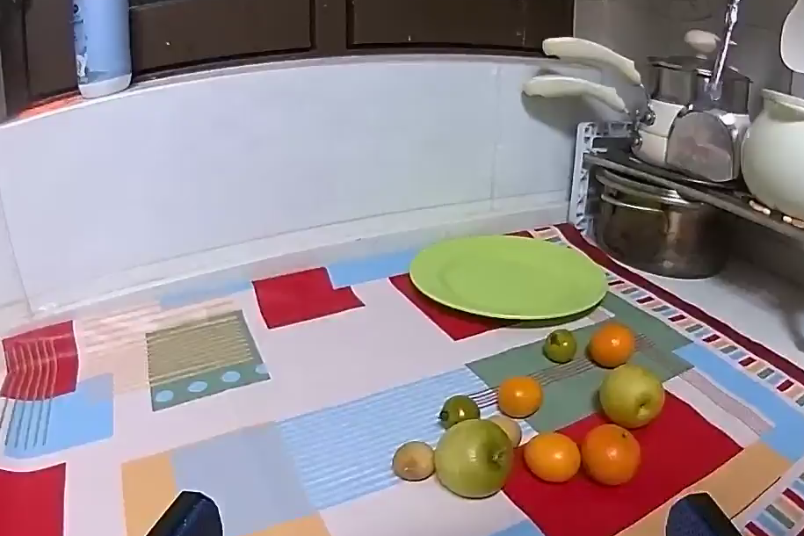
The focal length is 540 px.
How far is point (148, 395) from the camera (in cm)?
42.1
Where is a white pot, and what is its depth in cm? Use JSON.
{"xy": [803, 156], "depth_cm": 43.7}
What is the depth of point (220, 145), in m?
0.50
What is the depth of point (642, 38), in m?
0.69
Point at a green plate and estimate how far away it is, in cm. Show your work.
Pixel: (491, 275)
Opposite edges: (410, 278), (604, 278)
Size in pixels = 604 - 410 = 194 px
Actual size ≈ 22.1 cm
Distance from the camera = focal length * actual size / size in pixels = 540 * 22.1 / 194 = 61.5 cm
